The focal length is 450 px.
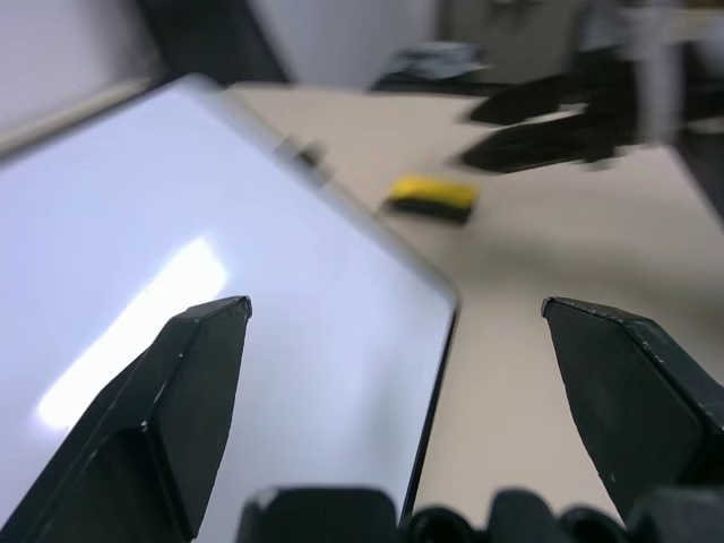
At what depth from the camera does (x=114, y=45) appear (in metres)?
0.817

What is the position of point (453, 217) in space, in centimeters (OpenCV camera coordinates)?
(7.6, -4.7, 37.3)

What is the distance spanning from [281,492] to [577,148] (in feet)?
0.833

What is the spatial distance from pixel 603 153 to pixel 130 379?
10.28 inches

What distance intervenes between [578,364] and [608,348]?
0.012 meters

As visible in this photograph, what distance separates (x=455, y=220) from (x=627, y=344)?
30.8 cm

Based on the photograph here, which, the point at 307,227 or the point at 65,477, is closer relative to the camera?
the point at 65,477

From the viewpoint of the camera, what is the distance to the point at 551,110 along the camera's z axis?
0.865 ft

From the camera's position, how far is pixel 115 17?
0.810 metres

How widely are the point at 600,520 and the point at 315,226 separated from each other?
0.661ft

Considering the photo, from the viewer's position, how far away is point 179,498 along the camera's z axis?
64 millimetres

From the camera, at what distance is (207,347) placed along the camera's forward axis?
0.076 m

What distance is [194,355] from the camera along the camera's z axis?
0.230ft

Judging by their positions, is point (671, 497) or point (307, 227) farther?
point (307, 227)

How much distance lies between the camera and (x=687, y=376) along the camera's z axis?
0.065 meters

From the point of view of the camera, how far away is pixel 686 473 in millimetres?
62

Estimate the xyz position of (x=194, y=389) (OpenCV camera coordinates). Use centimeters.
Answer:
(-2.6, 1.8, 6.9)

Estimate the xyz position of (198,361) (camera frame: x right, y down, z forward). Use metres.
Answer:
(-0.026, 0.014, 0.071)

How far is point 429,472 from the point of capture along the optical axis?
0.680 feet

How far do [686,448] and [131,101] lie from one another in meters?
0.238
